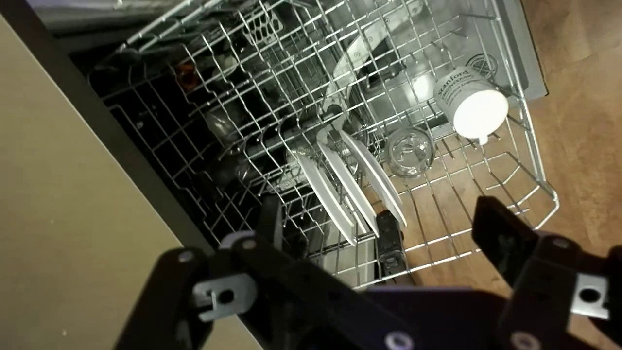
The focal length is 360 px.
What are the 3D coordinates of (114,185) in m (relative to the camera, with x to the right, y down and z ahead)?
(-0.231, 0.012, 0.415)

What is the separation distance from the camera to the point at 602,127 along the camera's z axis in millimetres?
1162

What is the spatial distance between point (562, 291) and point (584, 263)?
3.5 centimetres

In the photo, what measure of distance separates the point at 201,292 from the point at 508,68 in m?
0.52

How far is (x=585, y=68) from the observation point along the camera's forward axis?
1104 millimetres

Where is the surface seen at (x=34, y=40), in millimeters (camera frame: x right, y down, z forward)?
(-285, -138, 365)

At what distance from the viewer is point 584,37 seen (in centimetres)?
107.0

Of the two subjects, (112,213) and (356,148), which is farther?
(356,148)

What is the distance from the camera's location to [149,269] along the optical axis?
1.521 ft

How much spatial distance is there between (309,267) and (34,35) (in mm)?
429

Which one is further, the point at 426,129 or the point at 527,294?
the point at 426,129

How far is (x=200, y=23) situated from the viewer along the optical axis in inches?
23.35

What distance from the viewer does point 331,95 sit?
26.53 inches

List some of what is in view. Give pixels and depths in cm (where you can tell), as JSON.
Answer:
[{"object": "white cup", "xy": [478, 109], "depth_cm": 52.7}, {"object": "clear glass", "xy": [410, 151]}]

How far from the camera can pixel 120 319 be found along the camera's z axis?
0.52 metres

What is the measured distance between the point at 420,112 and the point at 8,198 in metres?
0.62

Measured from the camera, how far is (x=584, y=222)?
130.1 cm

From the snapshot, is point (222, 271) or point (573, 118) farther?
point (573, 118)
